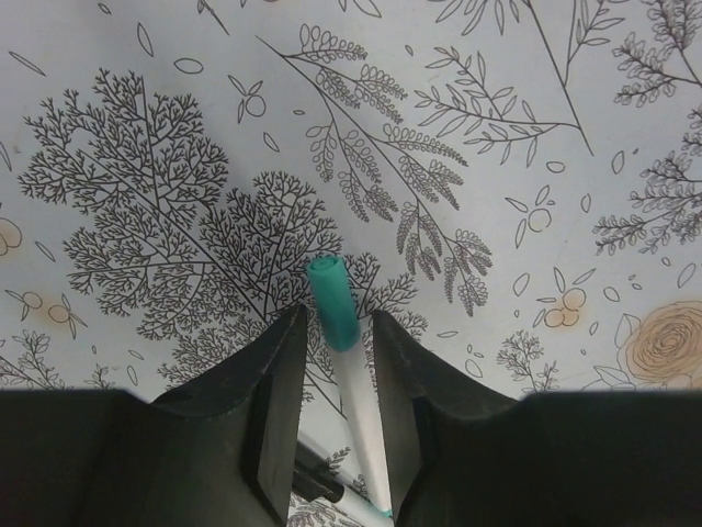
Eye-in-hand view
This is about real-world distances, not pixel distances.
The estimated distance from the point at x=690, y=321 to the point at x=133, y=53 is 21 cm.
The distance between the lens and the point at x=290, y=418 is 11 cm.
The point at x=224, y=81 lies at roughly 12 cm from the camera.
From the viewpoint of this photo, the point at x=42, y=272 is 14 cm away.
